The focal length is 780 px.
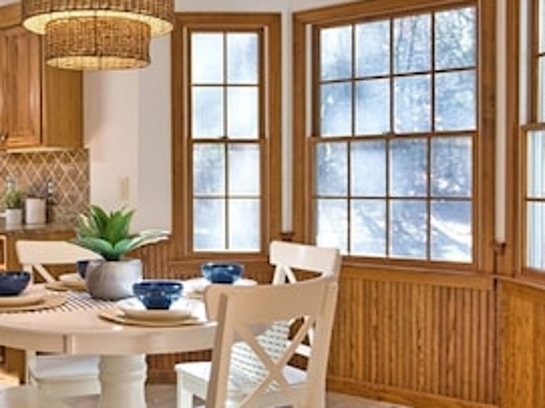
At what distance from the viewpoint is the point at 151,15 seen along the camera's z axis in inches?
108

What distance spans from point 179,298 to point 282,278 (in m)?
0.82

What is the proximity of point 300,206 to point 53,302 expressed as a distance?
225cm

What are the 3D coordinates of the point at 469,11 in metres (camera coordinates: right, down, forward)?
(1.00, -1.00, 4.17)

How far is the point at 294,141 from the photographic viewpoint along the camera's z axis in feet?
15.3

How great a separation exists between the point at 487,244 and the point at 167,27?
2.08 meters

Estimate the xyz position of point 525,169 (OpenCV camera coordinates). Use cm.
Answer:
(121, -17, 397)

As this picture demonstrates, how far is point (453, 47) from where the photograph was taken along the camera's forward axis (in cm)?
423

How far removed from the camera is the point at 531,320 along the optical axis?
3.81m

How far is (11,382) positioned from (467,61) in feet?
10.3

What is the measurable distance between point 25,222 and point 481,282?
2911 millimetres

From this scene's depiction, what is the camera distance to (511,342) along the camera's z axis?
3.98m

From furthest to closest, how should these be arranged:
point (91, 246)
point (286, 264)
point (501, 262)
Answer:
point (501, 262)
point (286, 264)
point (91, 246)

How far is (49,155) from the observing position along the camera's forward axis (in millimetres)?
5279

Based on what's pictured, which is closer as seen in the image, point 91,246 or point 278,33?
point 91,246

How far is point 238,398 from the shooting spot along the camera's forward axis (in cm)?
285

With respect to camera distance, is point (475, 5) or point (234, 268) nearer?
point (234, 268)

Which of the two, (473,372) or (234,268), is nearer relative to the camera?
(234,268)

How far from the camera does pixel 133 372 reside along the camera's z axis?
2.83 meters

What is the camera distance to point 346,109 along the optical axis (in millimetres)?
4559

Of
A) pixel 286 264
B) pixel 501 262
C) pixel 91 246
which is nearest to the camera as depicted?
pixel 91 246

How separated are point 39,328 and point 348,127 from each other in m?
2.67

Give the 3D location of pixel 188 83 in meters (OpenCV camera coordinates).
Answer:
(-0.51, -0.72, 4.65)
